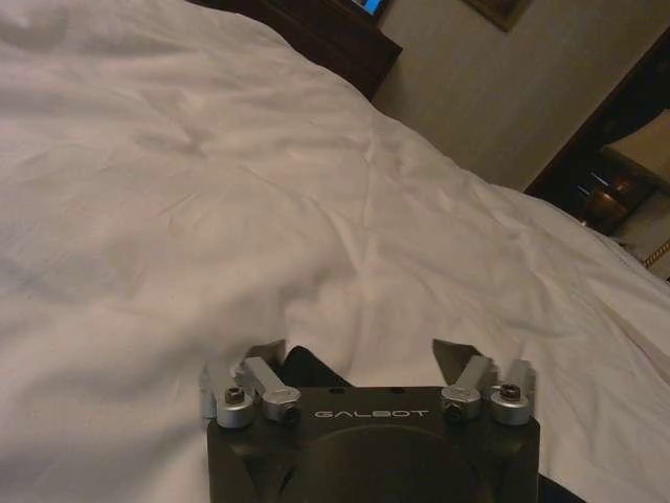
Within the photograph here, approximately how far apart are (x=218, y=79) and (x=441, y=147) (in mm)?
3081

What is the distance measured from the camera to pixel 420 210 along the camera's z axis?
22.49 inches

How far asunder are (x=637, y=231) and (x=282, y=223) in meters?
2.595

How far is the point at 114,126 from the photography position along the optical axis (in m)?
0.294

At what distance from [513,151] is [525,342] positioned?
3.340 m

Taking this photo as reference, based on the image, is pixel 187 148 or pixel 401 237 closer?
pixel 187 148

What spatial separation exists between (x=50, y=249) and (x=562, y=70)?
3725mm

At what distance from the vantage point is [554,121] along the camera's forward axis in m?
3.267

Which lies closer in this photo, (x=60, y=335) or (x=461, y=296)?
(x=60, y=335)

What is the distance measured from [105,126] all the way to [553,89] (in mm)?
3611

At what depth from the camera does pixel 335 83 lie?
116.0 centimetres

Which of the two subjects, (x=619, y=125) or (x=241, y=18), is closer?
(x=241, y=18)

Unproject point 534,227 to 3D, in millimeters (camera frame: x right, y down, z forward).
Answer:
(497, -73, 1037)

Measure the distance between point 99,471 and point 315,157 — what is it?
0.417 metres

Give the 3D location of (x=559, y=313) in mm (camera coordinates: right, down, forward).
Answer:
(333, 85, 615)

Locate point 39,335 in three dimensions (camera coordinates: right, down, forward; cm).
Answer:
(-11.0, 2.9, 15.2)

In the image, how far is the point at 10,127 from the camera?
23.8 centimetres

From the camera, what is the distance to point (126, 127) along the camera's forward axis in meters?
0.300

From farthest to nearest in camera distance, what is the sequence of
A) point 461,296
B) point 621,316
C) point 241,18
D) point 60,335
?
point 241,18, point 621,316, point 461,296, point 60,335

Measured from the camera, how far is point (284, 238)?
292 millimetres

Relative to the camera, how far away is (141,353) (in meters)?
0.170

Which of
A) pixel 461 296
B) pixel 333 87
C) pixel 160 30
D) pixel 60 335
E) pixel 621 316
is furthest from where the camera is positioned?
pixel 333 87

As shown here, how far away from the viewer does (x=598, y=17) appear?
2.936 m
